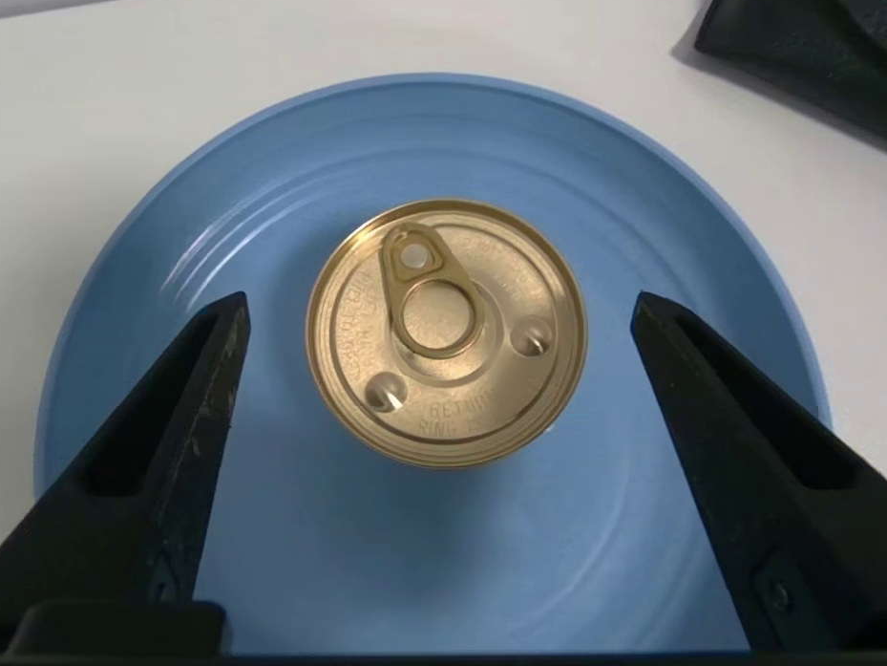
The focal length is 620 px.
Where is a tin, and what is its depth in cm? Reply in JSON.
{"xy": [448, 313], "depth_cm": 15.2}
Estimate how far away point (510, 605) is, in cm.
16.7
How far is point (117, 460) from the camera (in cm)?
8.2
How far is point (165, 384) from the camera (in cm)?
9.4
